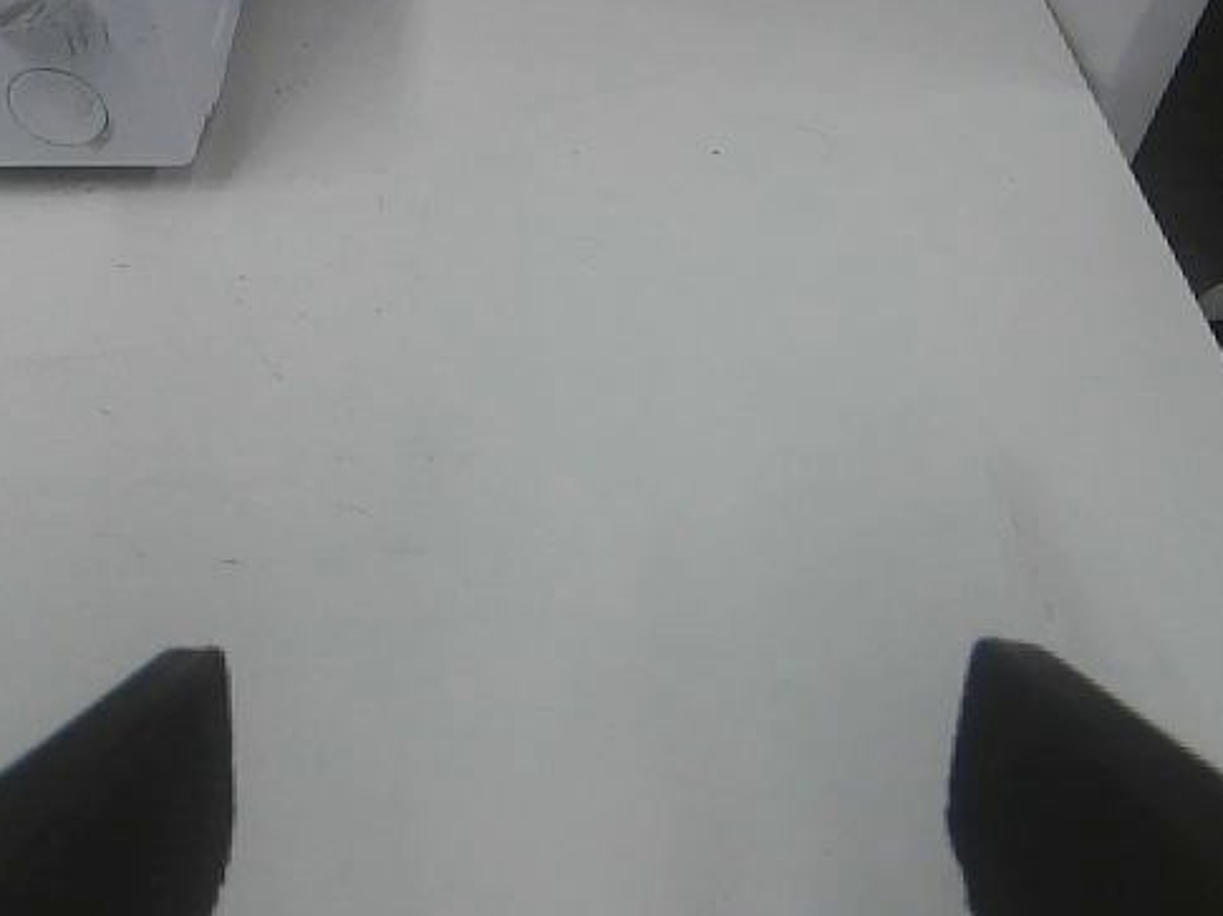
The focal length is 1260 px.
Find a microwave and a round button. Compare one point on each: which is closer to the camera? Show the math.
Microwave: at (3, 8), depth: about 43.3 cm
Round button: at (59, 109), depth: about 48.6 cm
Depths: 43.3 < 48.6
Answer: microwave
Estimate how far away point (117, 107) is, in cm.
48.6
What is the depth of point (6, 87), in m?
0.48
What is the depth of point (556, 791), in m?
0.36
